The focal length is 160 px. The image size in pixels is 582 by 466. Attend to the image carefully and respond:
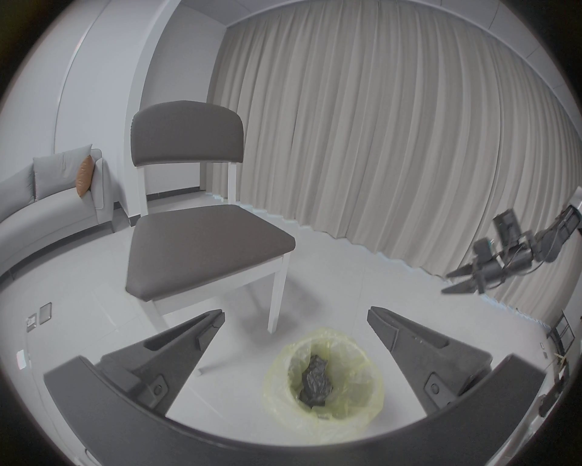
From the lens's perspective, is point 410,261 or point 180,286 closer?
point 180,286

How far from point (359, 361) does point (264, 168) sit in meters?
1.88

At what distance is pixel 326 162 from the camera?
140.7 centimetres

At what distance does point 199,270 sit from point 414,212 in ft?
5.17

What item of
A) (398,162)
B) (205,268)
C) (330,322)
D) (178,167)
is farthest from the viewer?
(178,167)

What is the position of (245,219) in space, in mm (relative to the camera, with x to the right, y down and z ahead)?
(-177, -57, 591)

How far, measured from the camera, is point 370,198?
4.299 feet

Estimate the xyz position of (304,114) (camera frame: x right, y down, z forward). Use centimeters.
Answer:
(13.0, -119.2, 132.4)

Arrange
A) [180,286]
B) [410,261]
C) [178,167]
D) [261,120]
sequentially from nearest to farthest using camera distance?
[180,286]
[410,261]
[261,120]
[178,167]

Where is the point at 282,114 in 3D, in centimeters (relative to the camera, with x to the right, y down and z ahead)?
(-9.0, -126.0, 140.6)

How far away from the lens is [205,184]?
232.2cm

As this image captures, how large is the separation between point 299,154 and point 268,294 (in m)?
1.34

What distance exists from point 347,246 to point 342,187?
575mm

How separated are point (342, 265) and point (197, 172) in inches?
97.91

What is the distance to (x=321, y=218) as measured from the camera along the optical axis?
1.62 metres

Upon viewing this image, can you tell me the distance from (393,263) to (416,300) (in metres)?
0.48

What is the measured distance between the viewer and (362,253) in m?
1.44

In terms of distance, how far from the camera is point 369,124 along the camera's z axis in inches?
44.69

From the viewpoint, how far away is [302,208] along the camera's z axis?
1.66 meters

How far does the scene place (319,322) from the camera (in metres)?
0.72

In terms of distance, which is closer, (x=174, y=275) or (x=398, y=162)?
(x=174, y=275)

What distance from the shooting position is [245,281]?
405 mm

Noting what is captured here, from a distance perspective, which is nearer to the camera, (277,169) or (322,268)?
(322,268)
